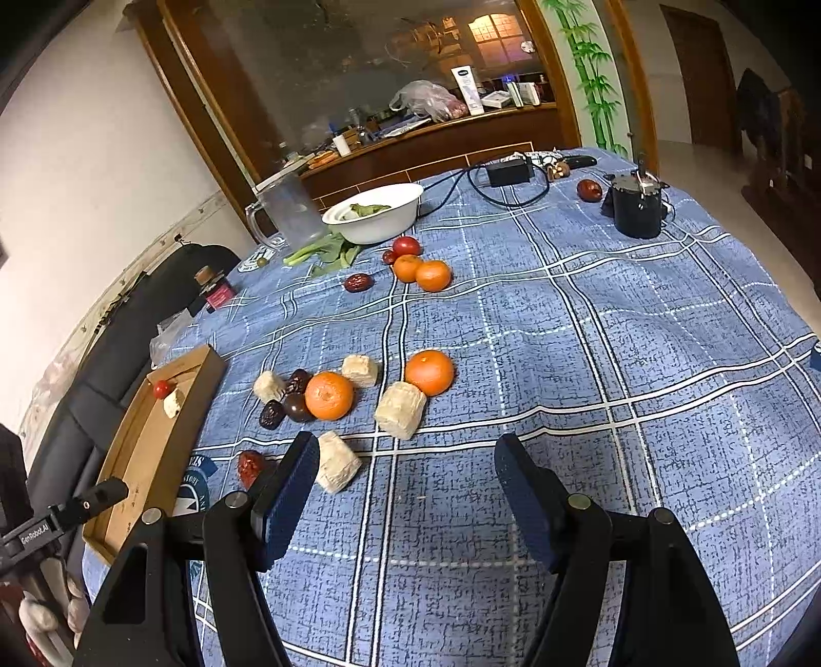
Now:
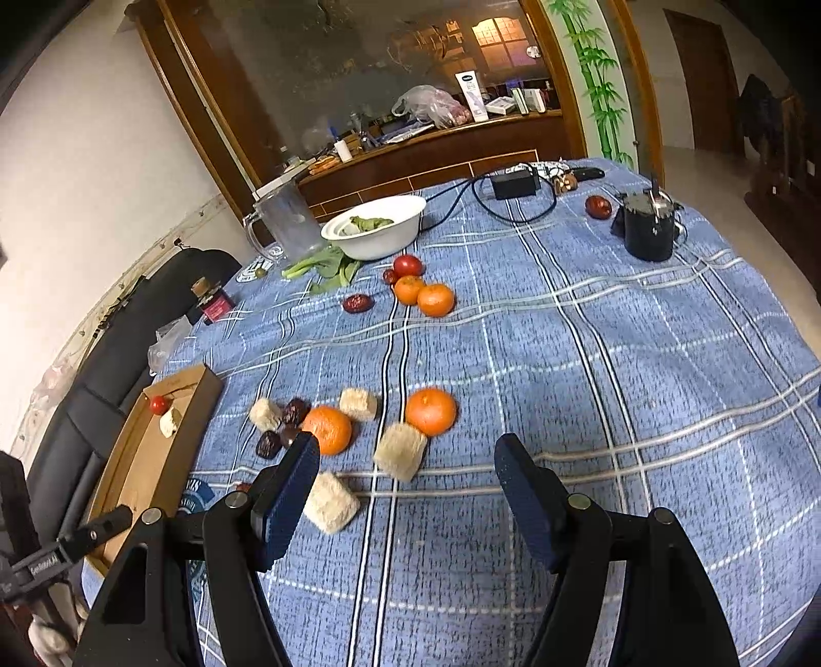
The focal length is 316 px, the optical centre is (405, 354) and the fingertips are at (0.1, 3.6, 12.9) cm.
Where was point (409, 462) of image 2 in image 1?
[409, 419]
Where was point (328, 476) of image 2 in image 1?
[330, 435]
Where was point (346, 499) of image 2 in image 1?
[347, 455]
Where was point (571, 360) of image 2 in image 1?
[564, 324]
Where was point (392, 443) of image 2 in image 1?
[393, 400]
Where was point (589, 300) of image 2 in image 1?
[580, 272]
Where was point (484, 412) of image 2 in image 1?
[480, 373]
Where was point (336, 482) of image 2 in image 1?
[339, 439]
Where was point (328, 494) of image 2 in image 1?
[330, 450]
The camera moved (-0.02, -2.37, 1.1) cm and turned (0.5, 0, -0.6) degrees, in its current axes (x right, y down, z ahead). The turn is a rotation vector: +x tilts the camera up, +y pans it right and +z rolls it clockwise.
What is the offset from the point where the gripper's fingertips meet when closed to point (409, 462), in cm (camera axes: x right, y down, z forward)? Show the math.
Same point in image 1: (409, 419)
Lens distortion: too large to triangulate
Depth ≈ 18.3 cm
Right of the camera ≈ 0.2 cm
Down from the camera ≈ 6.5 cm
From the fingertips = (right, down, depth) − fingertips = (0.2, 6.5, 18.3) − (0.1, 3.6, 12.9) = (0.1, 2.9, 5.4) cm
Would the fingertips close on that exact spot? no
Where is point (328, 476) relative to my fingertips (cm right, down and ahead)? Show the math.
Same point in image 1: (330, 435)
Lens distortion: too large to triangulate
Depth ≈ 18.3 cm
Right of the camera ≈ -4.9 cm
Down from the camera ≈ 7.7 cm
From the fingertips = (right, down, depth) − fingertips = (-4.9, 7.7, 18.3) − (0.1, 3.6, 12.9) = (-5.0, 4.1, 5.4) cm
Would the fingertips close on that exact spot? no
